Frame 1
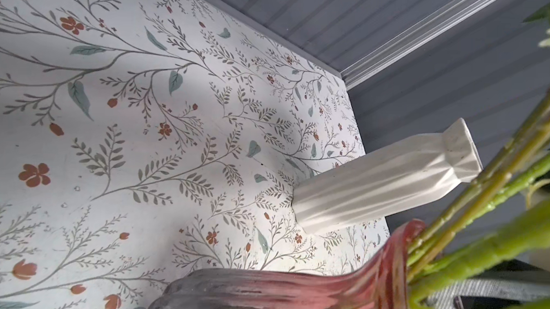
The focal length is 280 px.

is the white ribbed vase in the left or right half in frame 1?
right
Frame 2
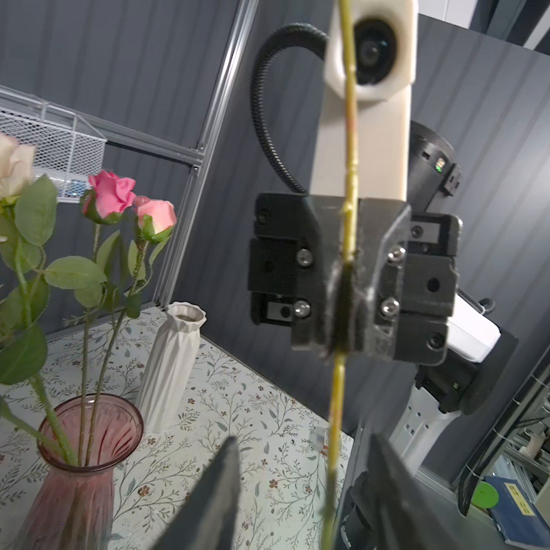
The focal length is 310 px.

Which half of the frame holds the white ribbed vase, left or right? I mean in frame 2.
left
